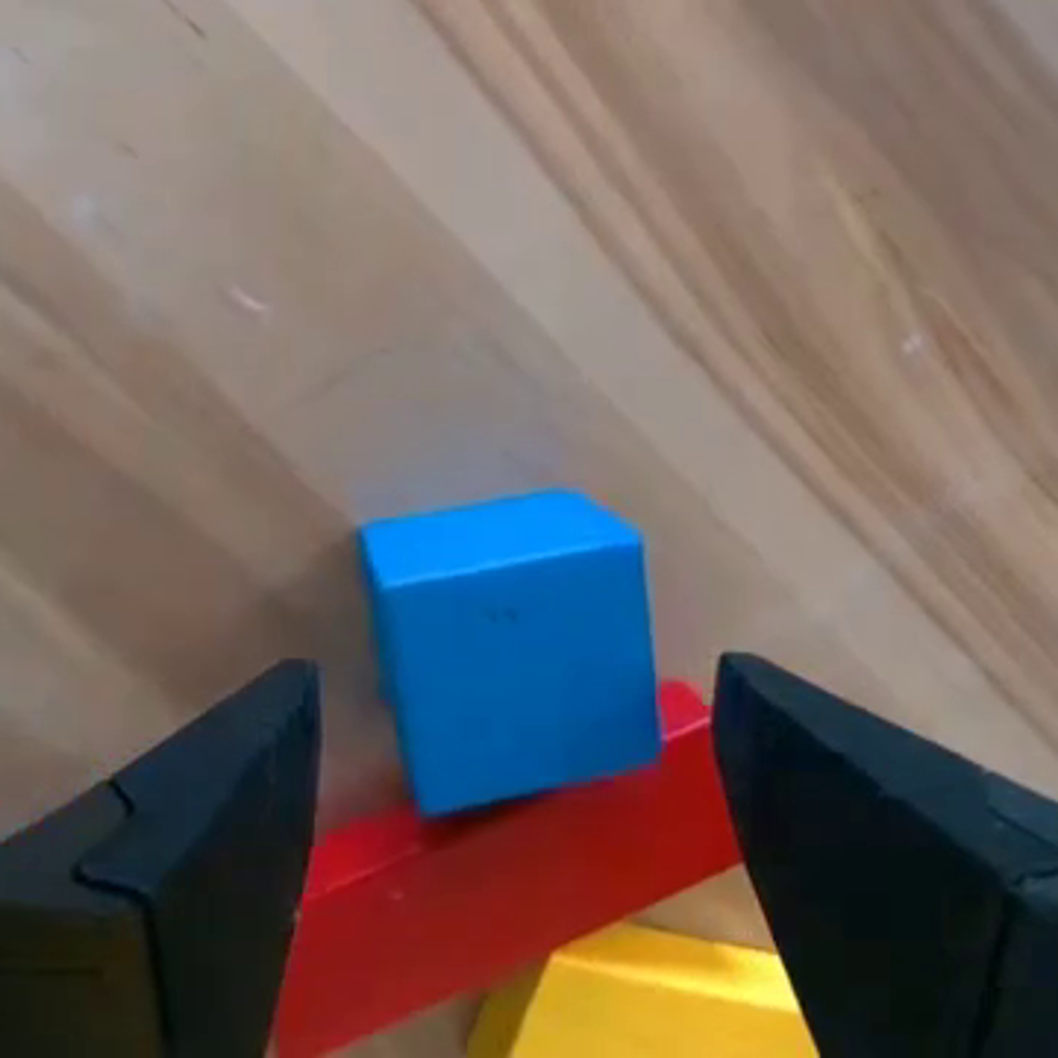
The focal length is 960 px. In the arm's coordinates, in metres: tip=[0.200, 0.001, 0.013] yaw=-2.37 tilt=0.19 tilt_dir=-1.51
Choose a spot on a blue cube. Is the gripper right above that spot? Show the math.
Blue cube: at (504, 639)
Spot straight below the gripper: (525, 687)
Offset right in the image ≈ -0.002 m
Offset up in the image ≈ 0.006 m
Image right, in the arm's axes = (cos(yaw), sin(yaw)) = (cos(-2.37), sin(-2.37)) = (-0.717, -0.697)
Image up, in the arm's axes = (-sin(yaw), cos(yaw)) = (0.697, -0.717)
Move = offset right · image right + offset up · image up = -0.002 · (-0.717, -0.697) + 0.006 · (0.697, -0.717) = (0.006, -0.003) m
New position = tip + move = (0.200, 0.001) + (0.006, -0.003) = (0.206, -0.002) m
Length of the move = √(0.006² + (-0.003)²) = 0.007 m
Lined up (within 0.02 m)? 0.007 < 0.02, so yes
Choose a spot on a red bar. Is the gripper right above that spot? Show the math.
Red bar: at (480, 853)
Spot straight below the gripper: (525, 687)
Offset right in the image ≈ -0.002 m
Offset up in the image ≈ -0.028 m
Image right, in the arm's axes = (cos(yaw), sin(yaw)) = (cos(-2.37), sin(-2.37)) = (-0.717, -0.697)
Image up, in the arm's axes = (-sin(yaw), cos(yaw)) = (0.697, -0.717)
Move = offset right · image right + offset up · image up = -0.002 · (-0.717, -0.697) + (-0.028) · (0.697, -0.717) = (-0.018, 0.021) m
New position = tip + move = (0.200, 0.001) + (-0.018, 0.021) = (0.182, 0.022) m
Length of the move = √((-0.018)² + 0.021²) = 0.028 m
Lined up (within 0.02 m)? 0.028 ≥ 0.02, so no
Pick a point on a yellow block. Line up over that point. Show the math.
Yellow block: at (612, 1009)
Spot straight below the gripper: (525, 687)
Offset right in the image ≈ 0.018 m
Offset up in the image ≈ -0.058 m
Image right, in the arm's axes = (cos(yaw), sin(yaw)) = (cos(-2.37), sin(-2.37)) = (-0.717, -0.697)
Image up, in the arm's axes = (-sin(yaw), cos(yaw)) = (0.697, -0.717)
Move = offset right · image right + offset up · image up = 0.018 · (-0.717, -0.697) + (-0.058) · (0.697, -0.717) = (-0.053, 0.029) m
New position = tip + move = (0.200, 0.001) + (-0.053, 0.029) = (0.147, 0.030) m
Length of the move = √((-0.053)² + 0.029²) = 0.060 m
Already lined up (within 0.02 m)? 0.060 ≥ 0.02, so no
